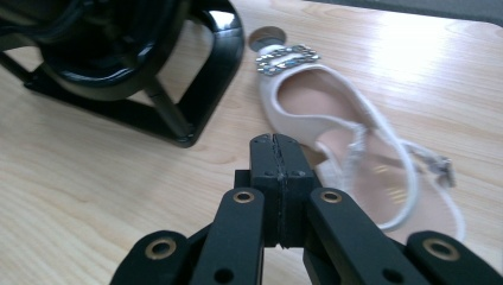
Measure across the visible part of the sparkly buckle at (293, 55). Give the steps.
Actual span ≈ 5.7 cm
Opposite edges: (258, 68), (313, 49)
Span in pixels = √((313 − 258)² + (68 − 49)²) = 58 px
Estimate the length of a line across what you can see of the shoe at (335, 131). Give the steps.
Actual span ≈ 21.4 cm
Opposite edges: (257, 68), (463, 235)
Span in pixels = √((463 − 257)² + (235 − 68)²) = 265 px
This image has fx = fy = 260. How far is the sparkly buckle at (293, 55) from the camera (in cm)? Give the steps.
Distance = focal length × actual span / span in pixels = 260 × 5.7 / 58 = 25.6 cm
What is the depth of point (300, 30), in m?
0.324
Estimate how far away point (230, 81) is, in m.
0.295
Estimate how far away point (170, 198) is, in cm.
23.9
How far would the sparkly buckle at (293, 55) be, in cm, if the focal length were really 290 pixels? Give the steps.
Distance = focal length × actual span / span in pixels = 290 × 5.7 / 58 = 28.5 cm
